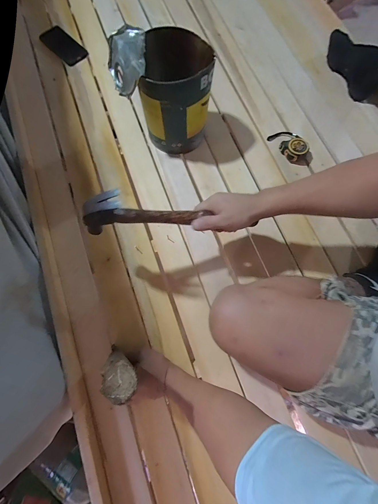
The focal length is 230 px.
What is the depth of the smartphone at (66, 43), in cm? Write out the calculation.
Edge pixels: (46, 30), (81, 61)
Physical size across the view ≈ 15.3 cm
Size in the image = √((81 − 46)² + (61 − 30)²) = 47 px
Distance from the camera = focal length × physical size ÷ size in the image = 230 × 15.3 ÷ 47 = 74.9 cm
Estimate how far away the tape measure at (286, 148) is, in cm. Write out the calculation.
Edge pixels: (277, 132), (303, 157)
Physical size across the view ≈ 10.1 cm
Size in the image = √((303 − 277)² + (157 − 132)²) = 36 px
Distance from the camera = focal length × physical size ÷ size in the image = 230 × 10.1 ÷ 36 = 64.5 cm
